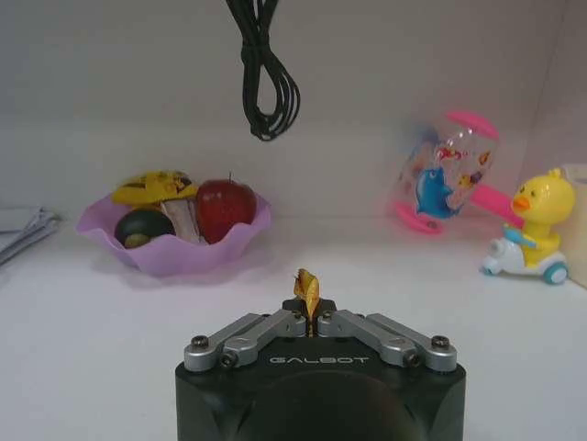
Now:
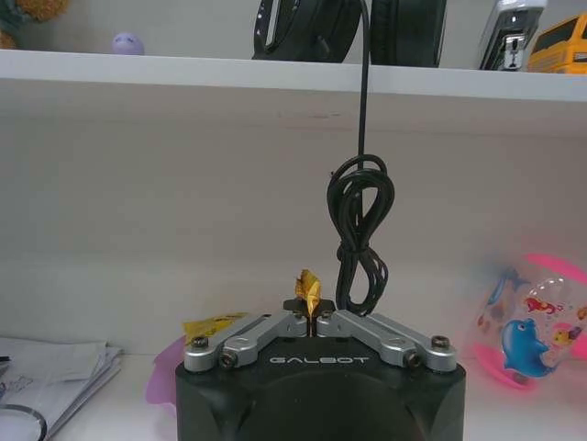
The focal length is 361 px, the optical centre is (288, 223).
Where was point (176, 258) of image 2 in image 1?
[103, 118]
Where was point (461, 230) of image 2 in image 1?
[387, 90]
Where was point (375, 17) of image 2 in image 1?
out of view
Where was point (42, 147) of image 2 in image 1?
out of view
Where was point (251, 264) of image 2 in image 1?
[182, 124]
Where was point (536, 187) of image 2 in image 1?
[458, 47]
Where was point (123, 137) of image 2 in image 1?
out of view
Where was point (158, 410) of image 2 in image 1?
[94, 254]
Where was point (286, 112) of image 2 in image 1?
out of view
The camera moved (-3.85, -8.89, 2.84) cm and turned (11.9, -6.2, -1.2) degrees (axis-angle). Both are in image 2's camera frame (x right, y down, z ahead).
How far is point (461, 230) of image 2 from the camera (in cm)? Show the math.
Match in image 1: (387, 90)
Lens distortion: small
Corrected for the turn = (387, 90) rotated by (-11.9, 6.2, 1.2) degrees = (426, 169)
Disparity in y = 169 - 230 = -61 px
Pixels from centre = 169 - 223 = -54 px
Depth = (focal length × move down - pixels from centre × move ahead) / disparity = (361 × (-8.89) - (-54) × 2.84) / (-61) = (-3209.29 - (-153.36)) / (-61) = -3055.93 / (-61) = 50.1 cm
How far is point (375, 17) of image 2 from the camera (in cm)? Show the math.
Match in image 1: out of view, so can't triangulate
Depth ≈ 26.8 cm
